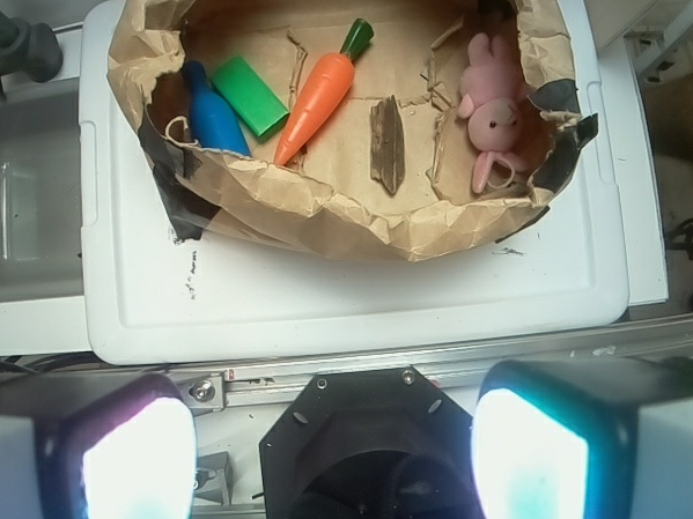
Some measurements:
The surface at (36, 184) is at a depth of 28.1 cm.
From the wood chip at (388, 145) to the surface at (358, 220) it is 13.4 cm.
The camera sees the wood chip at (388, 145) at a depth of 29.5 cm.
